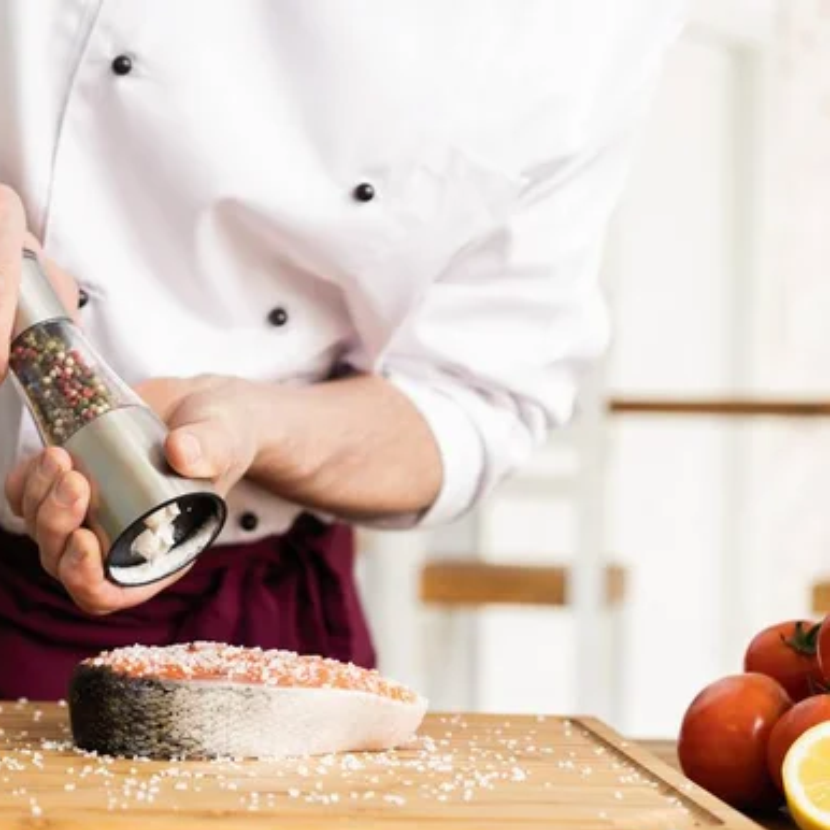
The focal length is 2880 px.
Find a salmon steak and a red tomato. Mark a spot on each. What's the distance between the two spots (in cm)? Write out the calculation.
Salmon steak: pixel (233, 704), depth ≈ 139.8 cm
Red tomato: pixel (732, 738), depth ≈ 141.2 cm
Gap across the image ≈ 24.6 cm
Depth gap = 141.2 - 139.8 = 1.4 cm
Total distance = √(gap across the image² + depth gap²) = √(24.6² + 1.4²) = 24.6 cm
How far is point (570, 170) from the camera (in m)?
1.711
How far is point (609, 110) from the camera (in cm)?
169.8
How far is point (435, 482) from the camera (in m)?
1.708
